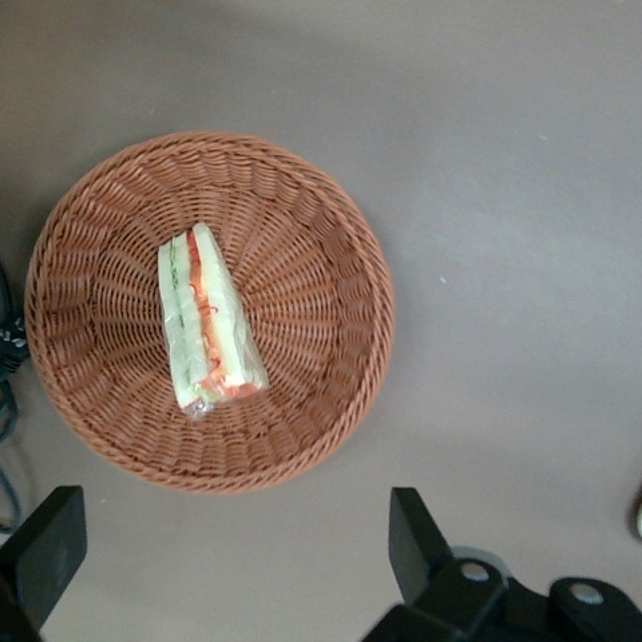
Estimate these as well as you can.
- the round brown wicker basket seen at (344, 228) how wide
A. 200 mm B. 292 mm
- B
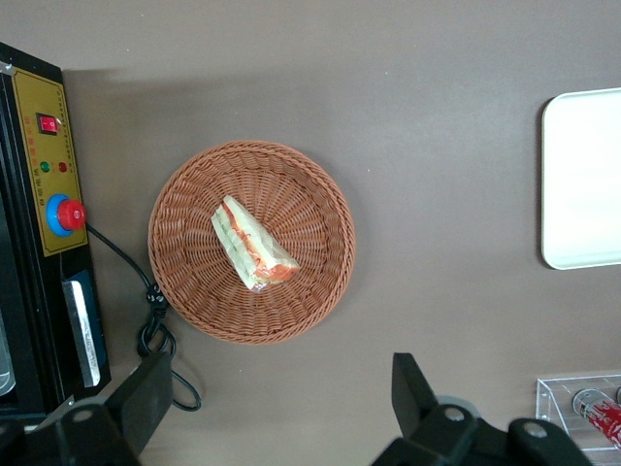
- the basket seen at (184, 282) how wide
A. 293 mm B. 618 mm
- A
